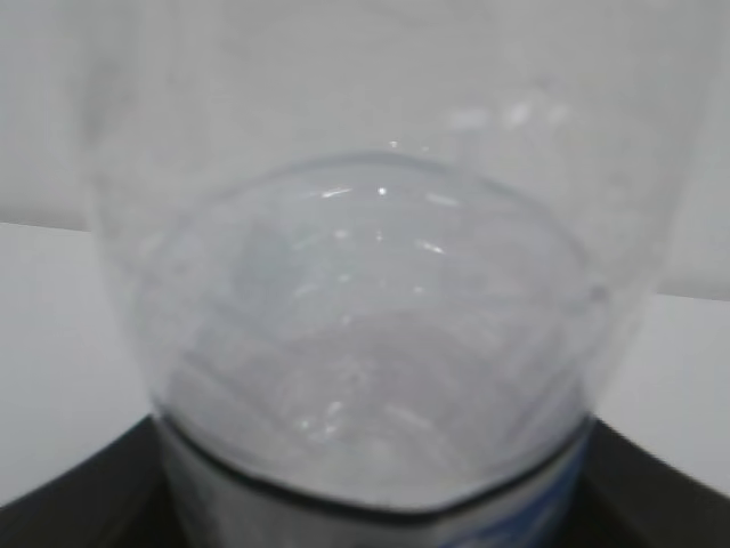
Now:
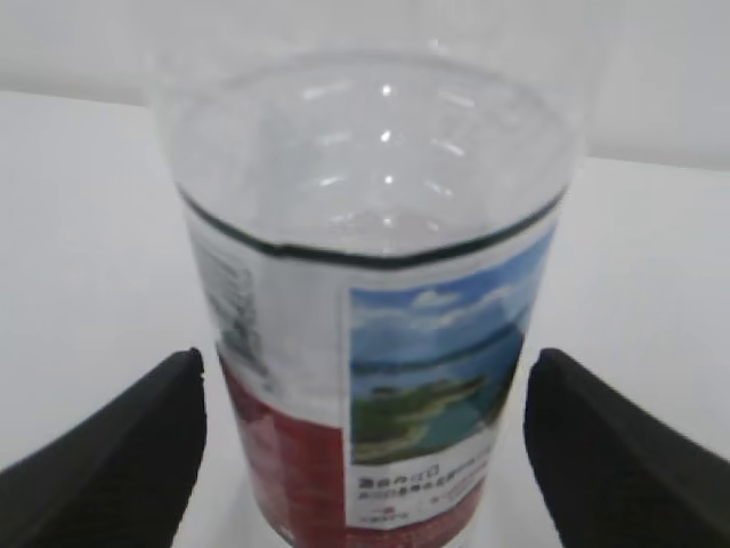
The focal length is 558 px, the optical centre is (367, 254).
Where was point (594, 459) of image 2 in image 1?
on the gripper
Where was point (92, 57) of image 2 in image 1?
[74, 190]
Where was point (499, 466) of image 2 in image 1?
out of view
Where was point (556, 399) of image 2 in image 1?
on the gripper
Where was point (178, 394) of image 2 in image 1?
on the gripper
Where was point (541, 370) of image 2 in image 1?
on the gripper
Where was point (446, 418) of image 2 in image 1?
out of view
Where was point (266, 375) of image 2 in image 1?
out of view
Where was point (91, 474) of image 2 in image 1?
on the gripper
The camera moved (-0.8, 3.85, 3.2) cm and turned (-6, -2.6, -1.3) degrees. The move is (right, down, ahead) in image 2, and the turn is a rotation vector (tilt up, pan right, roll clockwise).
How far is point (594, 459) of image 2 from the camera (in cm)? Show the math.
In image 1: it moves with the camera, so can't triangulate
Depth by eye ≈ 8.6 cm
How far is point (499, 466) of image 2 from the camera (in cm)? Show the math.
In image 1: out of view, so can't triangulate
Depth by eye ≈ 18.1 cm
